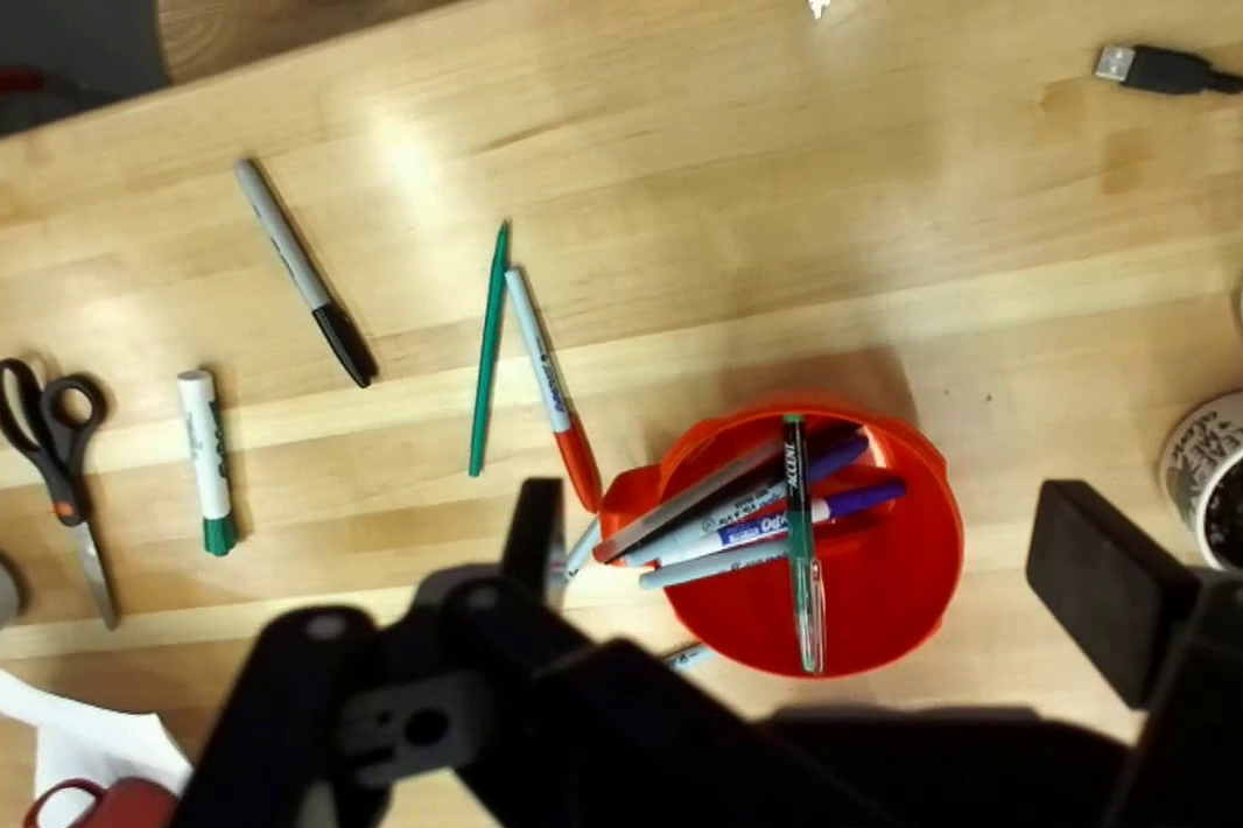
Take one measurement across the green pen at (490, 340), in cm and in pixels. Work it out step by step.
Actual size ≈ 14.5 cm
Opposite edges: (473, 476), (506, 220)
Size in the image = √((506 − 473)² + (476 − 220)²) = 258 px
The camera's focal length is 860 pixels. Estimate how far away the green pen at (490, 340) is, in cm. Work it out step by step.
Distance from the camera = focal length × actual size / size in the image = 860 × 14.5 / 258 = 48.3 cm
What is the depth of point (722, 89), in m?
0.397
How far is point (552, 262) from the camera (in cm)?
44.1
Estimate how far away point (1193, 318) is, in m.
0.390
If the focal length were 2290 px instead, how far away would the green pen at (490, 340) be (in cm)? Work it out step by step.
Distance from the camera = focal length × actual size / size in the image = 2290 × 14.5 / 258 = 128.7 cm
